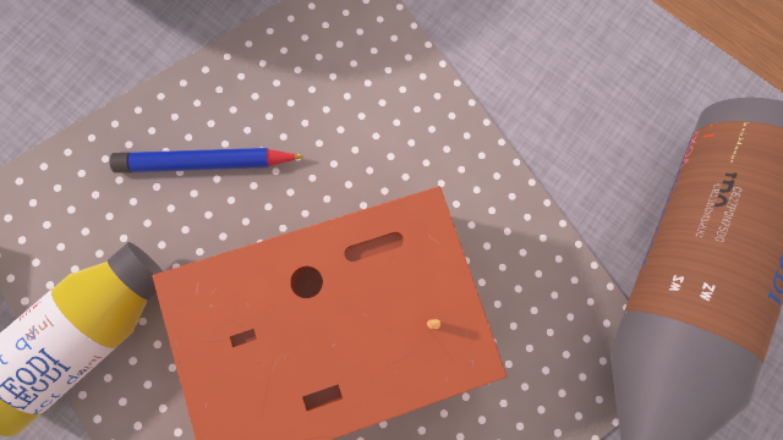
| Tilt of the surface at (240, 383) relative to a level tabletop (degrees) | 0° |
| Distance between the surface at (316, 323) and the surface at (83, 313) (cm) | 11 cm |
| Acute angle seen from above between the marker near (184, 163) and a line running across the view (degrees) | 3° |
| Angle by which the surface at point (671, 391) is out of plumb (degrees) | 52° |
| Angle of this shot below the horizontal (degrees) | 79° |
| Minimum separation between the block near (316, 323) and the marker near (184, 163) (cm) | 5 cm |
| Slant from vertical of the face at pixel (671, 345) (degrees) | 51° |
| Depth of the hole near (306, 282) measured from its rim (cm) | 2 cm |
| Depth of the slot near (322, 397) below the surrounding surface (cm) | 1 cm |
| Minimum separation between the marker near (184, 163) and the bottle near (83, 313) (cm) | 5 cm |
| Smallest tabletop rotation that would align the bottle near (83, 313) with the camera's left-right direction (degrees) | 44° |
